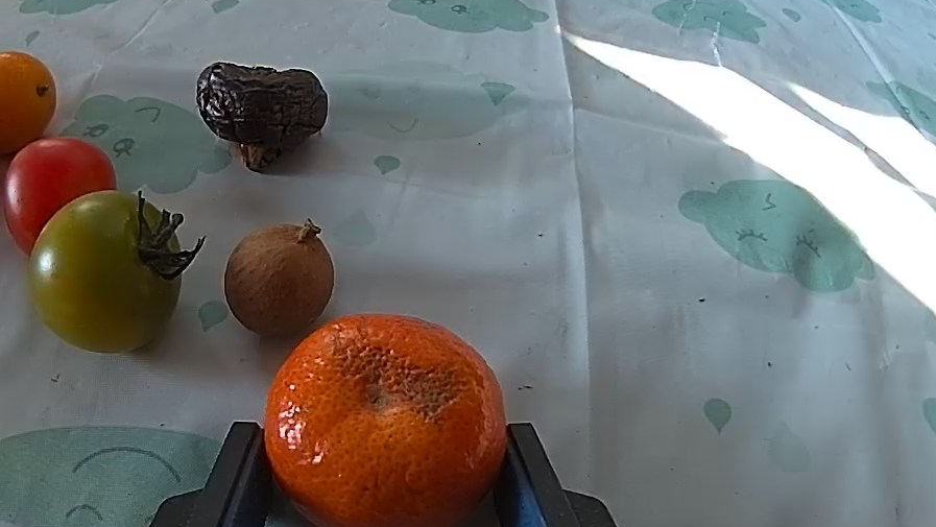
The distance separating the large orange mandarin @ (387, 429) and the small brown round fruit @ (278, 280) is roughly 4.8 centimeters.
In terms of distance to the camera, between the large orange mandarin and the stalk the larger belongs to the stalk.
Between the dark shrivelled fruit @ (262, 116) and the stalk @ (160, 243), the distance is 5.3 centimeters.
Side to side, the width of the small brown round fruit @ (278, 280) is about 2.4 centimeters.
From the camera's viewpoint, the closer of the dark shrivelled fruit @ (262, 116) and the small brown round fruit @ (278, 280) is the small brown round fruit.
